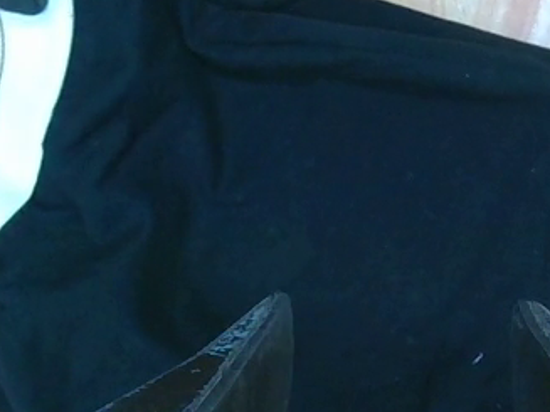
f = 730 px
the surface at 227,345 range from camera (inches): 4.6
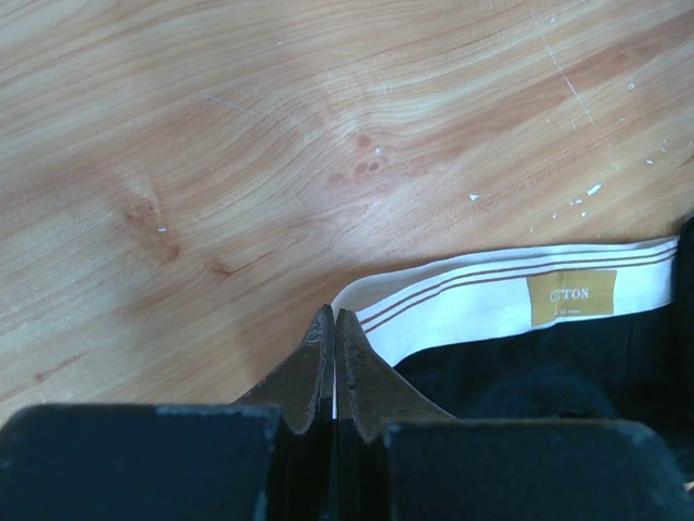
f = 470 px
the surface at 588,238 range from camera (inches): 9.5
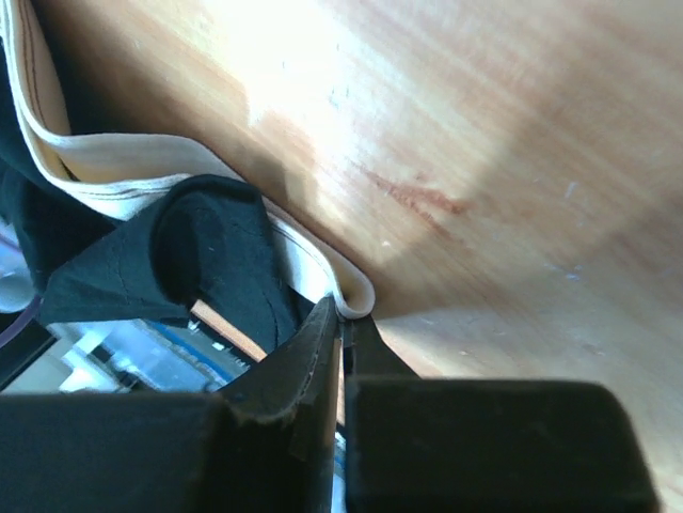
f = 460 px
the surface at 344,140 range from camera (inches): 3.8
